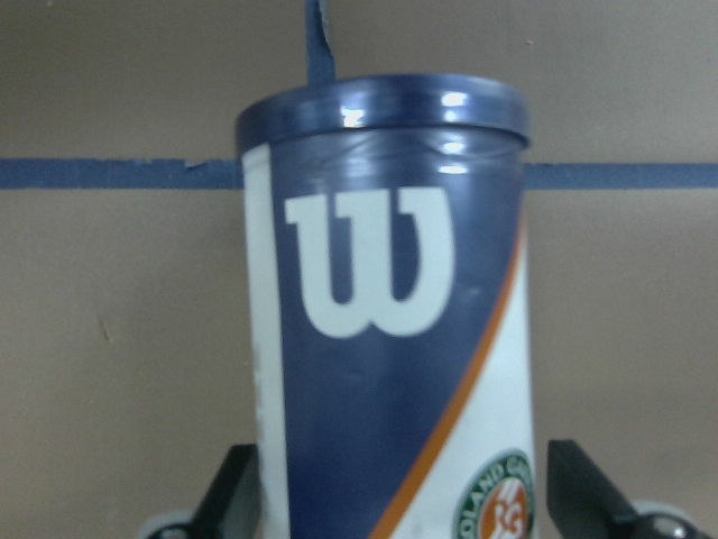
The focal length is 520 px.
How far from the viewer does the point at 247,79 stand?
0.581ft

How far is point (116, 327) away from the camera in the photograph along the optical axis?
17.0 cm

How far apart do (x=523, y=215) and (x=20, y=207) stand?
171mm

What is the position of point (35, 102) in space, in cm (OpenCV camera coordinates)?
(-10.5, -5.4, 16.7)

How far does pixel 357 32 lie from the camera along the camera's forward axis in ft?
0.60

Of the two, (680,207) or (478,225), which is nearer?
(478,225)

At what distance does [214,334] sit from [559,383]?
0.12 metres

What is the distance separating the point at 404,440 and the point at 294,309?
36 millimetres

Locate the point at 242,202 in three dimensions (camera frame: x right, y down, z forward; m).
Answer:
(-0.040, -0.023, 0.176)

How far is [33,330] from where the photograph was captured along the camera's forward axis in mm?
166

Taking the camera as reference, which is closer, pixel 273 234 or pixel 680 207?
pixel 273 234

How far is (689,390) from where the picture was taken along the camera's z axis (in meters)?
0.20

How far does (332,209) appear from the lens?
10.7cm

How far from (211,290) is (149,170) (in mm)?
44

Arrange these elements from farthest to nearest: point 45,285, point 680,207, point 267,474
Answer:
1. point 680,207
2. point 45,285
3. point 267,474

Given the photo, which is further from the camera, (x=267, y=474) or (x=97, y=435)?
(x=97, y=435)

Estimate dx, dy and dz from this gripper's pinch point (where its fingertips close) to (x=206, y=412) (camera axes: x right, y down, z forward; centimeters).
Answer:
(-6.3, -1.1, 1.4)

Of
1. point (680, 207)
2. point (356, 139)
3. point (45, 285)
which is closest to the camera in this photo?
point (356, 139)

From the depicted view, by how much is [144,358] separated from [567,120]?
172 mm

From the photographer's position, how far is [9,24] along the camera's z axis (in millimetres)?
166

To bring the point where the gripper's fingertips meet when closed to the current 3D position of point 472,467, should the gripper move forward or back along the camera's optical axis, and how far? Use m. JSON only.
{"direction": "back", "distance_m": 0.053}

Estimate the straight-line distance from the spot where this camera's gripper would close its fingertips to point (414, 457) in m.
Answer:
0.06

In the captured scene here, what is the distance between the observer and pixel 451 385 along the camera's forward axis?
10.7 centimetres

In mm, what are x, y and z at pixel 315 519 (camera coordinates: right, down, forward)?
(-10, 54, 113)

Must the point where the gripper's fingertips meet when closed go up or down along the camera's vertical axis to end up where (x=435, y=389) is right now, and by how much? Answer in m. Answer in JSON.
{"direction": "up", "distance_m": 0.034}

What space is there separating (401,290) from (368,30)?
0.12m

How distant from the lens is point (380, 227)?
10.5 cm
